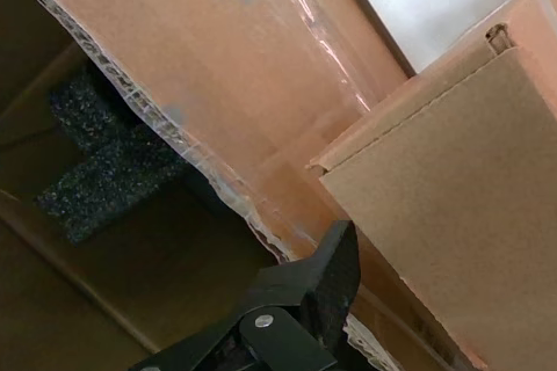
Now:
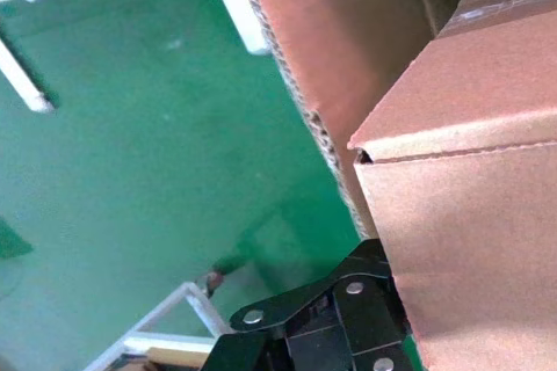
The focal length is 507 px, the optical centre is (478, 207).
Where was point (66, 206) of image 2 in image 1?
out of view
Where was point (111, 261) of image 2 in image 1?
out of view
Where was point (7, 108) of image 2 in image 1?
out of view
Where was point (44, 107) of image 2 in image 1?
out of view
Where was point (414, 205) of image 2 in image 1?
moved
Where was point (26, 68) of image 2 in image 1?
out of view
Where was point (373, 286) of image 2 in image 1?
on the gripper
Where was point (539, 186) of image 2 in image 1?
moved
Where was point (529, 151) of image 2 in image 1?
moved
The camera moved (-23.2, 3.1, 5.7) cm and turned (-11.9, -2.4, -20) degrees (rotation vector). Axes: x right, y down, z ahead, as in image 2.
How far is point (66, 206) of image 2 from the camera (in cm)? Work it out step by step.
Same point in image 1: out of view, so can't triangulate
Depth by eye ≈ 200.9 cm
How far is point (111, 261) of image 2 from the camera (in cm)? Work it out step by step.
Same point in image 1: out of view, so can't triangulate
Depth by eye ≈ 216.7 cm
